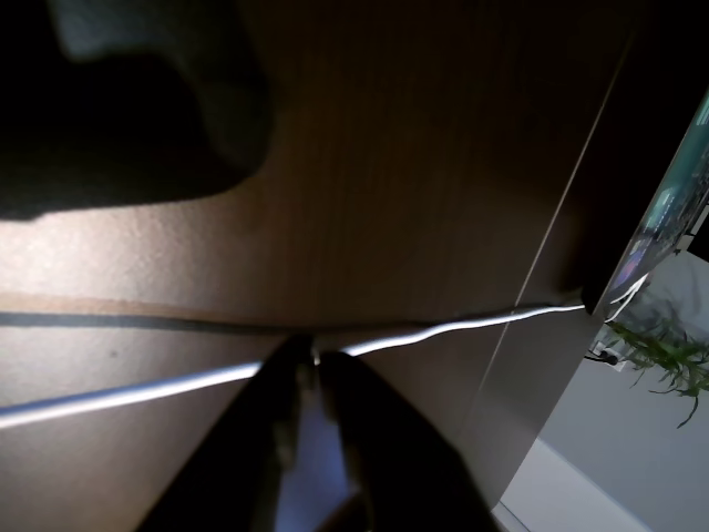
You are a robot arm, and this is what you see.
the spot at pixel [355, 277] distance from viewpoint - 104 mm.
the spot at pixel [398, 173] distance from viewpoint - 93 mm.
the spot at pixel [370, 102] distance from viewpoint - 78 mm.
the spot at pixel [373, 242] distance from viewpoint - 101 mm.
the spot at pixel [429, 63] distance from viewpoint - 81 mm.
